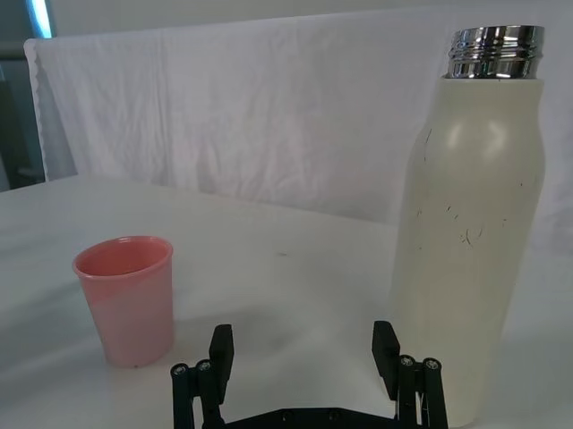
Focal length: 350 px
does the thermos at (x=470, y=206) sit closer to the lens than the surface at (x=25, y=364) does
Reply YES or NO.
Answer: YES
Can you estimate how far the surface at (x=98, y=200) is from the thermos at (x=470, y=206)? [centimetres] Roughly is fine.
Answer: In the real scene, the thermos at (x=470, y=206) and the surface at (x=98, y=200) are separated by 65 cm, point to point.
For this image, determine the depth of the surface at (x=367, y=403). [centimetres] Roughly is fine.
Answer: The surface at (x=367, y=403) sits 24 cm from the camera.
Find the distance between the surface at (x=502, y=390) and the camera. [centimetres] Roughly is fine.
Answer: Seen from the camera, the surface at (x=502, y=390) lies at a depth of 25 cm.
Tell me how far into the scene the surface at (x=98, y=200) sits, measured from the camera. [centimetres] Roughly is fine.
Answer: Along the camera's viewing axis, the surface at (x=98, y=200) is 65 cm out.
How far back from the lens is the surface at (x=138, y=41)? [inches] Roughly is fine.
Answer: In camera coordinates, the surface at (x=138, y=41) has a depth of 29 in.
